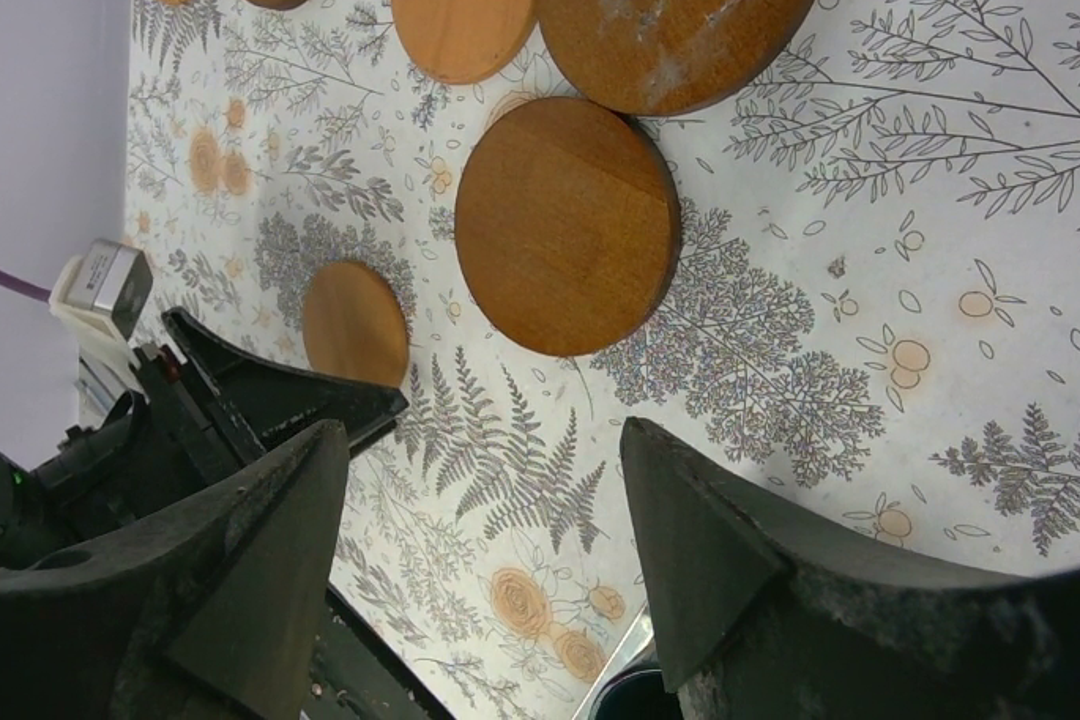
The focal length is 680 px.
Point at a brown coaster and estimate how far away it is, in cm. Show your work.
Location: (566, 191)
Opposite edges: (567, 98), (567, 355)
Size in the image = 355 − 98 = 257 px
Real size ≈ 10.6 cm
Depth = focal length × real size ÷ size in the image = 680 × 10.6 ÷ 257 = 28.0 cm
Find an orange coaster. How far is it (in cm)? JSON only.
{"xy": [464, 19], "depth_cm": 30.2}
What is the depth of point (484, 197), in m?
0.310
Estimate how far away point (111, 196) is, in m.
0.642
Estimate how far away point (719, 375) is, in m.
0.266
